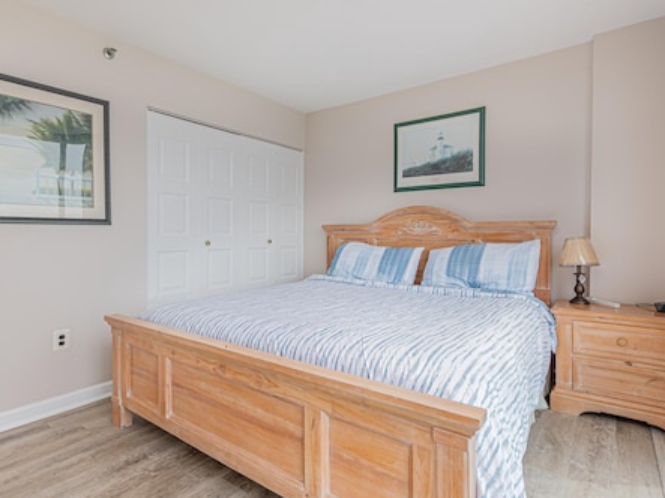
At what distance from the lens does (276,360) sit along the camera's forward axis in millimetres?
1470

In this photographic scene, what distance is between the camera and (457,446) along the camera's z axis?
1061 mm

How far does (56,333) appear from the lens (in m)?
2.38

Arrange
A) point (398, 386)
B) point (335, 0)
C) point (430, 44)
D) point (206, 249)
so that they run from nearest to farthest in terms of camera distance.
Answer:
1. point (398, 386)
2. point (335, 0)
3. point (430, 44)
4. point (206, 249)

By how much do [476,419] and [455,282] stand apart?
1904 millimetres

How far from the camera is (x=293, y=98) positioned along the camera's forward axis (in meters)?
3.84

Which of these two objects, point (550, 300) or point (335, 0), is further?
point (550, 300)

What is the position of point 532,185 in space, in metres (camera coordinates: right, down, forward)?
(1.52, -0.49, 3.03)

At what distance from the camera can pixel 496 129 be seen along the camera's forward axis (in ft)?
10.4

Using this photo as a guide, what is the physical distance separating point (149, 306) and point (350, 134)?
250 cm

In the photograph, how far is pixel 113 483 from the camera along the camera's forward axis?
1.71 meters

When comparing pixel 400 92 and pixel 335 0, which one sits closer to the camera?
pixel 335 0

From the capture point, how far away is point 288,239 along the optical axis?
4.17 metres

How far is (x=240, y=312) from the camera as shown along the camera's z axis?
197 centimetres

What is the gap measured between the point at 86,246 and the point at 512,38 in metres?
3.21

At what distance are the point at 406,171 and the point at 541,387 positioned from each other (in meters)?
2.10

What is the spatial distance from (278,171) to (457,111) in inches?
70.7

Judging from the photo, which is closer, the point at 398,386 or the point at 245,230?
the point at 398,386

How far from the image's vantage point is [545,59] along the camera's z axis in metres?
2.93

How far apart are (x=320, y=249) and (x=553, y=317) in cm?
234

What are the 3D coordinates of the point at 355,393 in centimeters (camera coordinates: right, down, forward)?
(7, 45, 124)

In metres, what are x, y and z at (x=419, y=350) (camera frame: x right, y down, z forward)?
(0.30, 0.35, 1.39)

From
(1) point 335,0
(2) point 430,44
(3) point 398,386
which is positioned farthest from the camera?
(2) point 430,44
